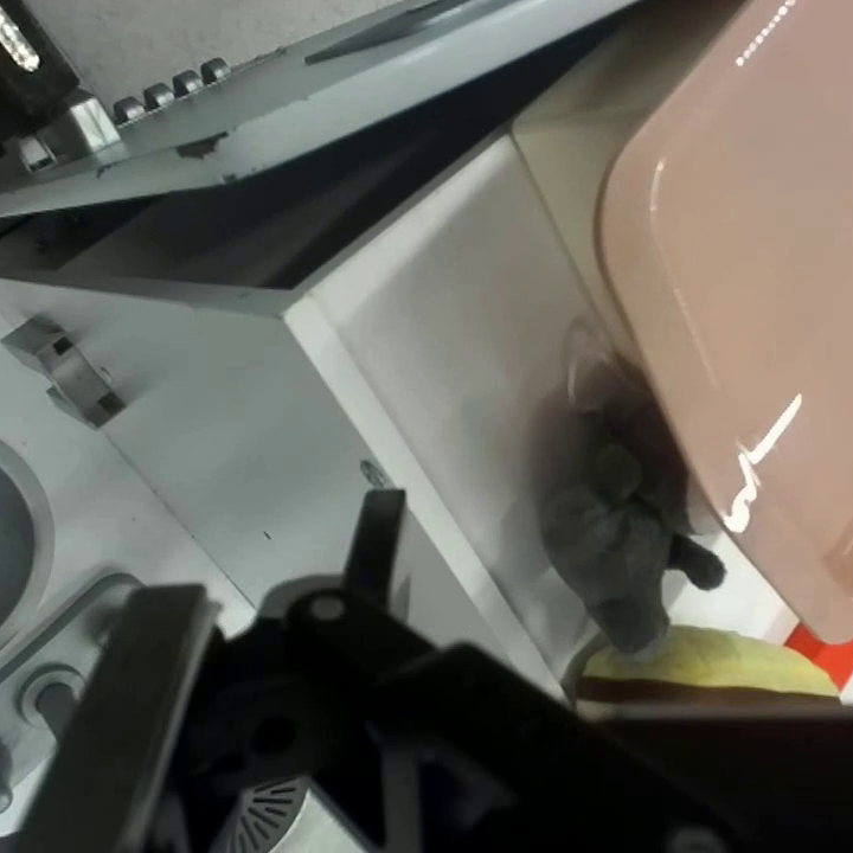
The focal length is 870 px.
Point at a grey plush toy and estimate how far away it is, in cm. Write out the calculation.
Position in the image: (615, 528)
Edge pixels: (552, 561), (685, 501)
Size in pixels = √((685 - 552)² + (561 - 501)²) = 146 px
True size ≈ 3.8 cm
Distance = focal length · true size / size in pixels = 870 · 3.8 / 146 = 22.6 cm
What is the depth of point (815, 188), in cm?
19.1
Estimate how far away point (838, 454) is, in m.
0.217
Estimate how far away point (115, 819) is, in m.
0.081
